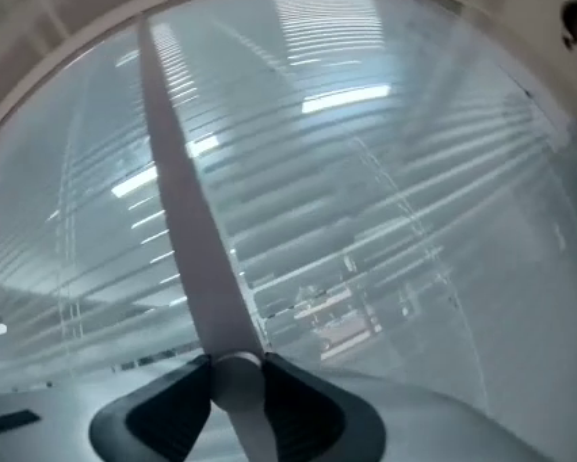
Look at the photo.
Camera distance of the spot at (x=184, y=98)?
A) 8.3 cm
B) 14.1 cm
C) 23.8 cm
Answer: C)
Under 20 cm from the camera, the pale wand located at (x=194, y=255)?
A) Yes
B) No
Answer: A)
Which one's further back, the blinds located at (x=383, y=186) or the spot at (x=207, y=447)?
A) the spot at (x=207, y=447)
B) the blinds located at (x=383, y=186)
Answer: B)
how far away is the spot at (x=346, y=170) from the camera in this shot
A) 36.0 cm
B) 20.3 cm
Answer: B)
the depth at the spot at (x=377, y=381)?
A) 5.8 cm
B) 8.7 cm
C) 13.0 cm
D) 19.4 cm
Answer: C)
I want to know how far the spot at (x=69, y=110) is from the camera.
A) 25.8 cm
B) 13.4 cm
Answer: A)
